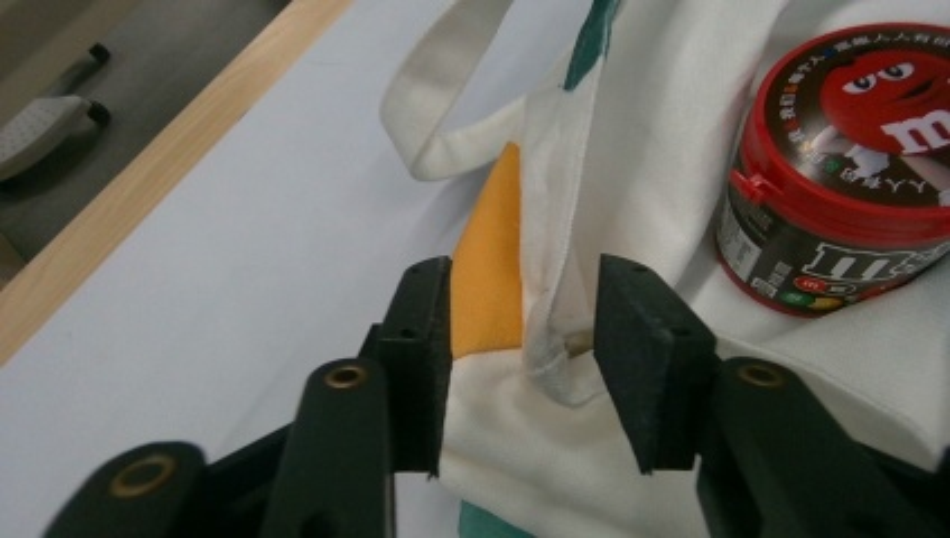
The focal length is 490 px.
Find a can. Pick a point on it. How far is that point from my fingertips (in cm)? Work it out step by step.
Where the fingertips would meet: at (517, 301), depth ≈ 11.4 cm
Can: at (832, 229), depth ≈ 12.7 cm
Ahead = object depth − fingertip depth = 12.7 − 11.4 = 1.3 cm
Right of the fingertips ≈ 8.4 cm
Down from the fingertips ≈ -1.8 cm
Distance = √(ahead² + right² + down²) = √(1.3² + 8.4² + (-1.8)²) = 8.7 cm
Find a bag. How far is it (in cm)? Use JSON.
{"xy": [608, 144], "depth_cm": 17.7}
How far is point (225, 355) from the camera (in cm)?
23.8
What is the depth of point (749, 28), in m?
0.15
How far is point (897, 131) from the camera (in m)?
0.12
